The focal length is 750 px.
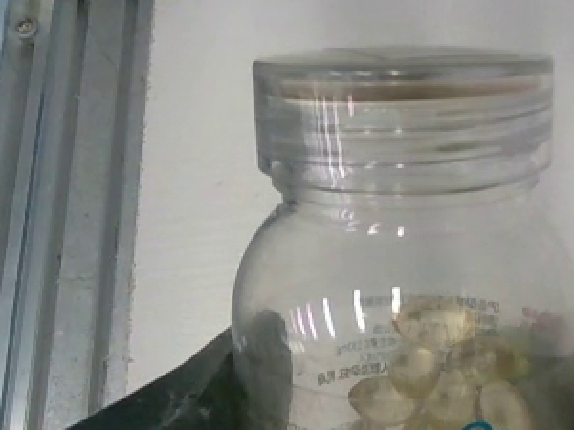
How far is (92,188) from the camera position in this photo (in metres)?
0.42

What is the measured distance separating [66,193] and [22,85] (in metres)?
0.08

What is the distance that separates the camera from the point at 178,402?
3.86 inches

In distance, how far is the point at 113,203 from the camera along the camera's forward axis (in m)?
0.41

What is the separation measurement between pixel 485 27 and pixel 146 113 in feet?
0.63

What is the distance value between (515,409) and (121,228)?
33.8 centimetres

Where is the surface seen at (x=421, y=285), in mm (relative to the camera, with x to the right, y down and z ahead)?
(16, 9, 90)

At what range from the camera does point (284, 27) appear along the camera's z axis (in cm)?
43.0

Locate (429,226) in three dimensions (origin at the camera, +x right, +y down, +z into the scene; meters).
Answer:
(0.017, 0.001, 0.089)

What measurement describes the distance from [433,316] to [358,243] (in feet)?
0.04

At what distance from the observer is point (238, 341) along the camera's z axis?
112mm

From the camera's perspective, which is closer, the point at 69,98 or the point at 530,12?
the point at 530,12

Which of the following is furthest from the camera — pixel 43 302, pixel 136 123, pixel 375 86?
pixel 136 123

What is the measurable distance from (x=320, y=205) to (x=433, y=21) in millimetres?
343

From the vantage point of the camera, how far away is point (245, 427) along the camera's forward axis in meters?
0.11

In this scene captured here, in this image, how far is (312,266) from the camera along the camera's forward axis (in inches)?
3.75

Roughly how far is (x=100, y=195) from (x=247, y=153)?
82 millimetres

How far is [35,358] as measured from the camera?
15.45 inches

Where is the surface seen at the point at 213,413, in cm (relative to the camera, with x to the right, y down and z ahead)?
(-0.9, 2.6, 9.9)

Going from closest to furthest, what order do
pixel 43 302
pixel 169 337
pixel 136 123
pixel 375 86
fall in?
pixel 375 86, pixel 169 337, pixel 43 302, pixel 136 123

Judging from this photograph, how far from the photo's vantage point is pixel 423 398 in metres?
0.09

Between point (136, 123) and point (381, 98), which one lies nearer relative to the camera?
point (381, 98)

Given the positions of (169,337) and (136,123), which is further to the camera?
(136,123)
